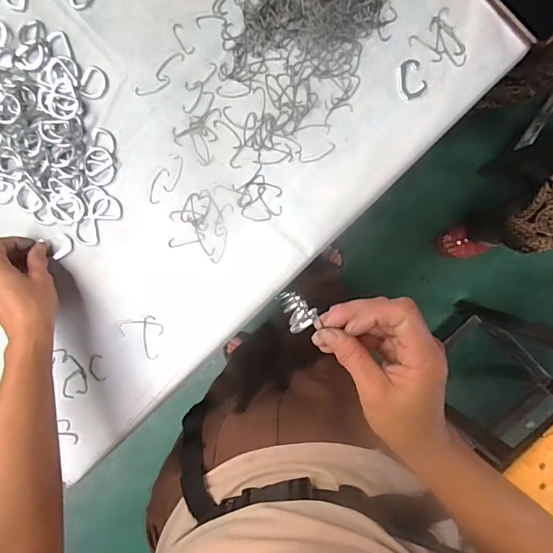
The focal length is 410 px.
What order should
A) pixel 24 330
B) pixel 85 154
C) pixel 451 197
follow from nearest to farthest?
pixel 24 330
pixel 85 154
pixel 451 197

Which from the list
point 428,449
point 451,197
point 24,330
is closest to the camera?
point 428,449

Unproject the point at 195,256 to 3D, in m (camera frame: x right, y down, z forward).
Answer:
(-0.091, -0.022, 0.456)

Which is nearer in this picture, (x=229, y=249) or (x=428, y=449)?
(x=428, y=449)

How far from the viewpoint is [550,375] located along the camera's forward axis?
1.15m

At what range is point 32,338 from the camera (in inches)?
14.34

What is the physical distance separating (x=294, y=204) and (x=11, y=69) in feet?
1.11

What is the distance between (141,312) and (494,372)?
1.07 m

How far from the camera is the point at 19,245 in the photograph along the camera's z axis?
422mm

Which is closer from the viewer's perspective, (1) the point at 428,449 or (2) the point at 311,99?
(1) the point at 428,449

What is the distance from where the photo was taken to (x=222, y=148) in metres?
0.45

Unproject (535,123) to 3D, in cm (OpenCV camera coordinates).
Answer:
(65.4, -38.6, 110.4)

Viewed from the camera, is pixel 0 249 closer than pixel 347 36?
Yes

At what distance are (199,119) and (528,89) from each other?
2.283ft

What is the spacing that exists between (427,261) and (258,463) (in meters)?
1.07

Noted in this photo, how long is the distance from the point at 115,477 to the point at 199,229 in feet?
3.33

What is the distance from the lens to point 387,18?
1.483 feet

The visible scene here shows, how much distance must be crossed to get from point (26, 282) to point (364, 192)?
35.4 cm

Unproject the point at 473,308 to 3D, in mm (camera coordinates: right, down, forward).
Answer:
(532, 90, 1150)

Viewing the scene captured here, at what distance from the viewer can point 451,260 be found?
1274mm

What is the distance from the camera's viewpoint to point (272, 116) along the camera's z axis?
1.486 feet

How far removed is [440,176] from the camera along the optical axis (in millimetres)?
1232

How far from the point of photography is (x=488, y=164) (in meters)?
1.18
